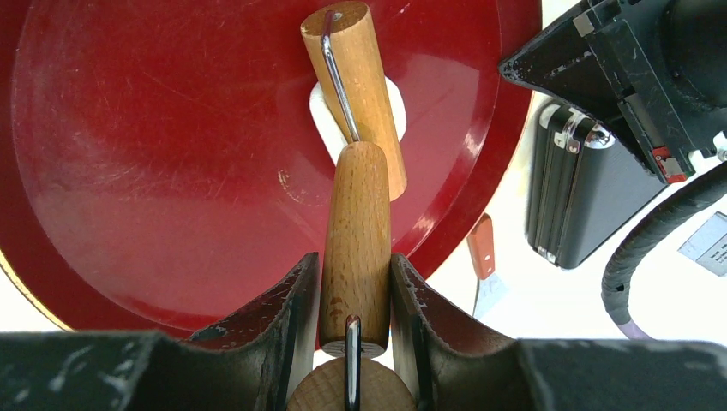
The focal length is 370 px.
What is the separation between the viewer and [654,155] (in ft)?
0.592

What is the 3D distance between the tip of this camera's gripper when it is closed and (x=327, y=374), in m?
0.058

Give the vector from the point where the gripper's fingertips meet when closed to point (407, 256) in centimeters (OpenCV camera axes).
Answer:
(4.2, 2.2, 17.5)

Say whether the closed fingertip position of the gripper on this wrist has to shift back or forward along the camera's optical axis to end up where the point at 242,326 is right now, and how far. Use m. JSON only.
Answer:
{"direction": "back", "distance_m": 0.073}

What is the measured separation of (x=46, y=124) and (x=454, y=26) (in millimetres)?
213

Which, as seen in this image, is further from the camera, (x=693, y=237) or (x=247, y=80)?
(x=693, y=237)

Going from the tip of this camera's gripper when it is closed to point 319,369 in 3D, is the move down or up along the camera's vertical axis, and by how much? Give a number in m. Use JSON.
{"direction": "down", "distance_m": 0.022}

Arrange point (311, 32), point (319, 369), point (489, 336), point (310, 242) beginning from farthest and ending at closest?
1. point (310, 242)
2. point (311, 32)
3. point (319, 369)
4. point (489, 336)

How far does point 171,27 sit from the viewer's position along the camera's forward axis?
14.7 centimetres

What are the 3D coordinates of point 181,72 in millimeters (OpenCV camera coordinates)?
(-78, -58, 158)

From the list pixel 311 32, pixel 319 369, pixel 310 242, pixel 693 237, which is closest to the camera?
pixel 319 369

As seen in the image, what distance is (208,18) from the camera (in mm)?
153

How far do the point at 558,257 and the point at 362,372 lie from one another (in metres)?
0.386

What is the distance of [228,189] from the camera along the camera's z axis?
0.200 metres

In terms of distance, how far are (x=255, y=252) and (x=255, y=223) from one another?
0.022m

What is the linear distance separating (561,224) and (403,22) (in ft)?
0.913

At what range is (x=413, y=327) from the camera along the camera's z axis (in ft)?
0.261

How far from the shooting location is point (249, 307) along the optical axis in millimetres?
89

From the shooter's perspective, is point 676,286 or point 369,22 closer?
point 369,22

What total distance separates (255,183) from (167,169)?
46mm

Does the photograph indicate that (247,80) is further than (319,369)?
Yes

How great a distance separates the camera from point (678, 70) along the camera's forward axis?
159 millimetres

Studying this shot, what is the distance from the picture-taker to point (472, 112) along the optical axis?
0.279 metres

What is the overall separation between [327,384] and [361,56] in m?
0.127

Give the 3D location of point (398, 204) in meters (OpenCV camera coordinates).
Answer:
(0.027, -0.003, 0.290)

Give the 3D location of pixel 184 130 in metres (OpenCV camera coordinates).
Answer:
(-0.083, -0.036, 0.171)

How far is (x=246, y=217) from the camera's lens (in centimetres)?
21.6
